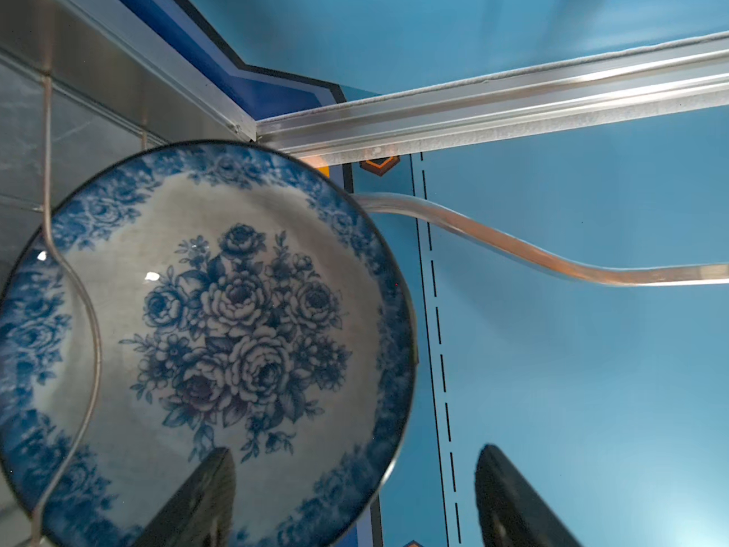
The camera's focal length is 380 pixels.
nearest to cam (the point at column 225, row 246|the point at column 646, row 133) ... point at column 225, row 246
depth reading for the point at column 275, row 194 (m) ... 0.126
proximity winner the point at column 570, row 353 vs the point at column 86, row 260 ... point at column 86, row 260
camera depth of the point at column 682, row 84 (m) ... 0.330
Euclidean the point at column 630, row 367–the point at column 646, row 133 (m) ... 0.204
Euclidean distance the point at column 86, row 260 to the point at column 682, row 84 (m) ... 0.451
